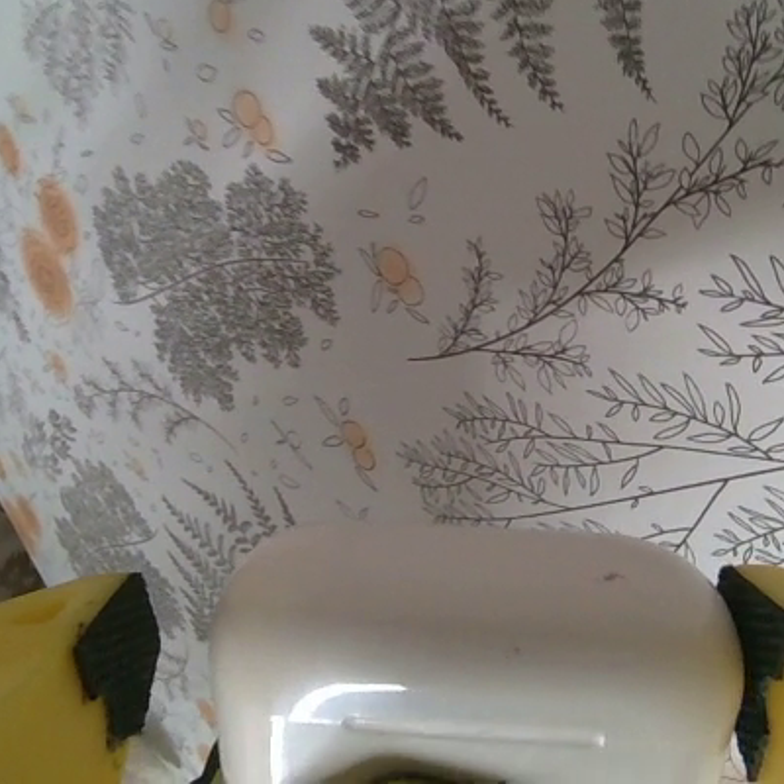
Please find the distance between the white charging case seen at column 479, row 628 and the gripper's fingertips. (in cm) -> About 1.7 centimeters.
